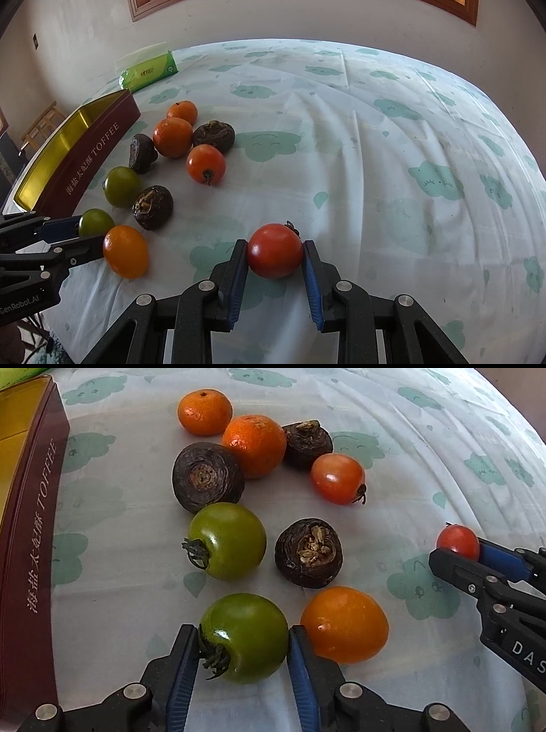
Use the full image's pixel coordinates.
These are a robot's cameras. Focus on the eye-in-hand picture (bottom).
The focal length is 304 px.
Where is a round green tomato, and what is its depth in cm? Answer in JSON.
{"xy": [246, 638], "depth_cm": 10.8}
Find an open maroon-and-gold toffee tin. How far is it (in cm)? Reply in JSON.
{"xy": [38, 537], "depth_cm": 13.5}
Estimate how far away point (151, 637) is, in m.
0.134
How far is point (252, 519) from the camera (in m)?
0.136
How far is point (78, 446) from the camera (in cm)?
19.5
